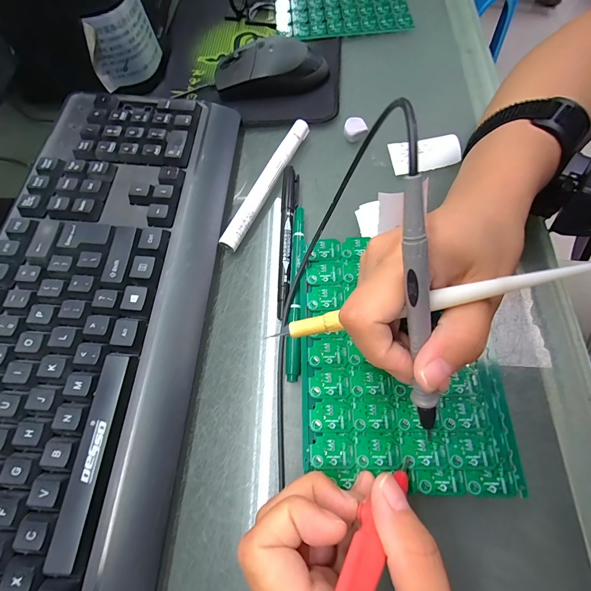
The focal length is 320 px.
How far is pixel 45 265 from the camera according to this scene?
0.230m

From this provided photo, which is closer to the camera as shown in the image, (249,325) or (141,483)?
(141,483)

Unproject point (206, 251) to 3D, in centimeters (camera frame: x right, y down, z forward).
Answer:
(-7.0, -3.5, 25.5)

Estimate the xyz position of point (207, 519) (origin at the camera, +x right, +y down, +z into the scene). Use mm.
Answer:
(-53, 135, 195)

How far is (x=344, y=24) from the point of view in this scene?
37.2 cm

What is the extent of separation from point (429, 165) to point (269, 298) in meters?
0.182

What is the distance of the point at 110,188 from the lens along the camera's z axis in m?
0.265

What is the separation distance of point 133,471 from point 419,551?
0.515 feet

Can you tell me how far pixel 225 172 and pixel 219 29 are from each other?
0.236m

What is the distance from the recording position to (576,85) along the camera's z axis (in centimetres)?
24.2

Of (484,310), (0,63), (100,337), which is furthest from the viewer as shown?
(0,63)

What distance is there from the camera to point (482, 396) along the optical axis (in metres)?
0.194

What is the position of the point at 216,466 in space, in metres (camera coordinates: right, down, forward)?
(-0.050, 0.109, 0.206)

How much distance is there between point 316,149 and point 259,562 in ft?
0.994

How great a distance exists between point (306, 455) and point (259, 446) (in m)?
0.034

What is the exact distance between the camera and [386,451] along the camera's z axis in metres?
0.187

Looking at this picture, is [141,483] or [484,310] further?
[141,483]

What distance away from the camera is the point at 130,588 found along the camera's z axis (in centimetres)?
17.8

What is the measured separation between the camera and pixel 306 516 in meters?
0.129

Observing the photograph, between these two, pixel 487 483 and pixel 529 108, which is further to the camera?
pixel 529 108

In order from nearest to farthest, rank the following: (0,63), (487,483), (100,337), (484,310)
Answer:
(484,310), (487,483), (100,337), (0,63)

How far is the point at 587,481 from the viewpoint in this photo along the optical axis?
19.0cm

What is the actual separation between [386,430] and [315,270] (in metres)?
0.115
